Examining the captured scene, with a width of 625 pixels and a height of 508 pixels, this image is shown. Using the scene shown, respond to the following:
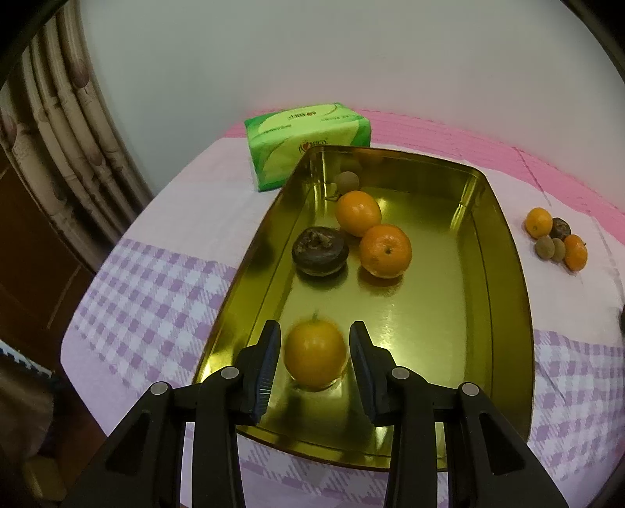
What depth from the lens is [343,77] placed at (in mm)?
353

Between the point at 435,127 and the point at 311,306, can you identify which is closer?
the point at 311,306

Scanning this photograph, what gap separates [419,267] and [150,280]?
0.25m

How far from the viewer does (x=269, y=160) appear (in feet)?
0.75

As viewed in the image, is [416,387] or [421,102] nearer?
[416,387]

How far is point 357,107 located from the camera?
1.308ft

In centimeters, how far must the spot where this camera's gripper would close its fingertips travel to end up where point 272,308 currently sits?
5.0

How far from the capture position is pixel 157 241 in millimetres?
232

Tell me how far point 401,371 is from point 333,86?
48.8cm

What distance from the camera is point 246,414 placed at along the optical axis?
6.1cm

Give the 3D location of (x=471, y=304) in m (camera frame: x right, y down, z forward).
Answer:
(0.123, 0.031, 0.157)

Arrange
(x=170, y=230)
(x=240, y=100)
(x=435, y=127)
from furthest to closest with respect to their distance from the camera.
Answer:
(x=240, y=100) > (x=435, y=127) > (x=170, y=230)

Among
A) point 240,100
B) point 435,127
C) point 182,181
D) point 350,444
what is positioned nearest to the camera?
point 350,444

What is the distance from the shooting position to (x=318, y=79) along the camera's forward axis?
370 mm

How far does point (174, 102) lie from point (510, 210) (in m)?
0.78

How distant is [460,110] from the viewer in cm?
31.9

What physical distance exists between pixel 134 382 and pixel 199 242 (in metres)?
0.15

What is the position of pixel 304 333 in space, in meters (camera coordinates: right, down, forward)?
(-0.004, 0.030, 0.101)

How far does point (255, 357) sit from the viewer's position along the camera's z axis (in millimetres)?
84

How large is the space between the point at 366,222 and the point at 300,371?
0.411ft

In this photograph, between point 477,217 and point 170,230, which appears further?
point 170,230

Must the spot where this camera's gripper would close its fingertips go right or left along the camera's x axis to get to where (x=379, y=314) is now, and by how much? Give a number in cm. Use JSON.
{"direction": "right", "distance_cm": 4.7}

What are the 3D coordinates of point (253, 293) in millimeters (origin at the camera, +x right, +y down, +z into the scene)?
(-39, 19, 153)

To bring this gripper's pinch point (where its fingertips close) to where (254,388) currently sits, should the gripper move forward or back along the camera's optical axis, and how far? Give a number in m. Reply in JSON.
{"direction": "back", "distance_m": 0.061}

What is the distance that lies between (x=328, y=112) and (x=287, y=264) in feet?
0.60

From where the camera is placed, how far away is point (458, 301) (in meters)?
0.16

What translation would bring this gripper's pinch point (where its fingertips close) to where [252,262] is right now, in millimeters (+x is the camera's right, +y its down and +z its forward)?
(-38, -36, 16)
